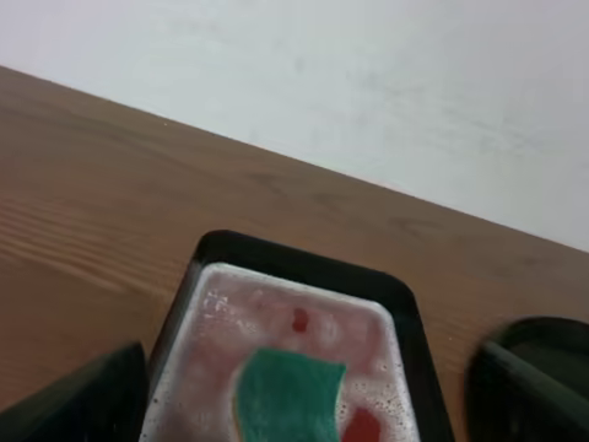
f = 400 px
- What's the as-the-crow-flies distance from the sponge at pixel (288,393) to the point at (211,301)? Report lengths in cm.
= 9.9
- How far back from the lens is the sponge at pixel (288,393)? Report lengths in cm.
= 23.9
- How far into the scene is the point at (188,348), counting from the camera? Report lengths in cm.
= 26.8
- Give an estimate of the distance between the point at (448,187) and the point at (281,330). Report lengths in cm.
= 40.7
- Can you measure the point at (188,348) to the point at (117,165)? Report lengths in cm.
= 25.3
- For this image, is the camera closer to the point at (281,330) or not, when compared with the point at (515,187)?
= yes
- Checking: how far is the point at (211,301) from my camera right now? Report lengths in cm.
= 30.5
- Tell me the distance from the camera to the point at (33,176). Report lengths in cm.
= 38.0
